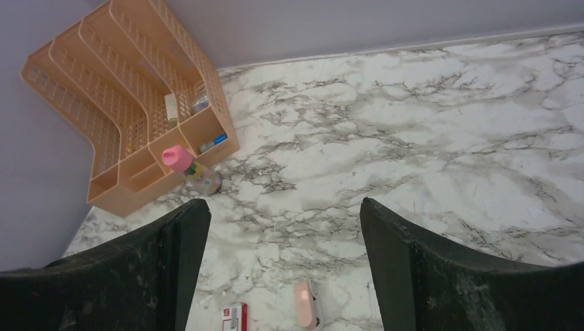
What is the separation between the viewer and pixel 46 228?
70.8cm

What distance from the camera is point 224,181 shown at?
2.008ft

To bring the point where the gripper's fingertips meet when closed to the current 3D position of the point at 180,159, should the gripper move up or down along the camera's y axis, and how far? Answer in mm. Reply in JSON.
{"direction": "up", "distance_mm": 32}

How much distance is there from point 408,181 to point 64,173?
79.5 cm

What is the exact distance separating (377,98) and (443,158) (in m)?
0.18

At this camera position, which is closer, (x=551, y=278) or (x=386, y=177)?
(x=551, y=278)

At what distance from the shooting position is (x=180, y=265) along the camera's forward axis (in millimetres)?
113

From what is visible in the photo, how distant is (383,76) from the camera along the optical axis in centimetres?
58.2

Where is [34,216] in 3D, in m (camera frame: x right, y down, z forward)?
(-0.602, 0.114, 0.686)

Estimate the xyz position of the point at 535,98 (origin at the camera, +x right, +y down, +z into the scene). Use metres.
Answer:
(0.362, -0.103, 0.441)

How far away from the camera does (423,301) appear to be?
7.7 centimetres

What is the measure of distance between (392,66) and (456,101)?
15.2 centimetres

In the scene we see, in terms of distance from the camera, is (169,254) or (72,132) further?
(72,132)

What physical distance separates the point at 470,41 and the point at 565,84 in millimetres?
171

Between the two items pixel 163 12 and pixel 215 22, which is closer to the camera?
pixel 163 12

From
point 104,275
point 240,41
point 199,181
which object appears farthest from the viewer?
point 240,41

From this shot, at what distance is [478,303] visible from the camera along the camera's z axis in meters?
0.06

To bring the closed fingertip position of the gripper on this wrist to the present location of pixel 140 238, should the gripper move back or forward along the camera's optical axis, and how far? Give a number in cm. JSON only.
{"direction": "back", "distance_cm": 5.7}

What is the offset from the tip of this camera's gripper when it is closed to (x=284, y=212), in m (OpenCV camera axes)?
(-0.010, 0.060, 0.368)

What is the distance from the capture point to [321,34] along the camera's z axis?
64.9 centimetres

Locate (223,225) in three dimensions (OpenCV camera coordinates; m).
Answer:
(-0.131, 0.108, 0.556)

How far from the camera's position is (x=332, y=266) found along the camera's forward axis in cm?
43.7

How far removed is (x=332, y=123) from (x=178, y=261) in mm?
492

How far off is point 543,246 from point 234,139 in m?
0.53

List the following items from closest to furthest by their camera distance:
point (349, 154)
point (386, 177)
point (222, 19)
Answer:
point (386, 177) < point (349, 154) < point (222, 19)

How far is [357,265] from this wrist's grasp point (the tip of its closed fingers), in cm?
31.5

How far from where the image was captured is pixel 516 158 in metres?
0.41
